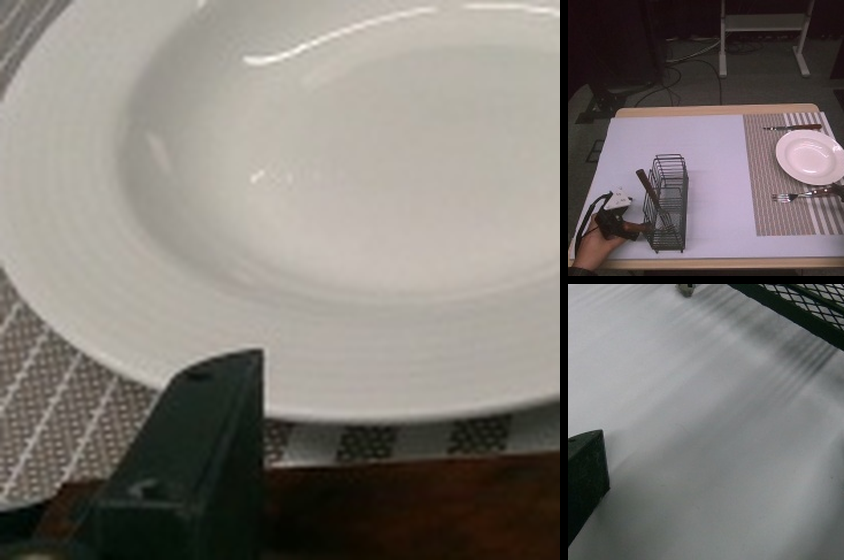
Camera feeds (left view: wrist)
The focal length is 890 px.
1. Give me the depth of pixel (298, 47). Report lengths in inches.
~10.4 in.
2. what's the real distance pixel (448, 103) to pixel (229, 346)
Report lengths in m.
~0.108 m.
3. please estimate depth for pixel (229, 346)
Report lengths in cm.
~17.0 cm.
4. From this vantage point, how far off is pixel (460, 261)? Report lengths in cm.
~20.3 cm.
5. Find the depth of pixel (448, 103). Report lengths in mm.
~240 mm.
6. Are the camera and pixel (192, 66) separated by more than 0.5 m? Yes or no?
No.
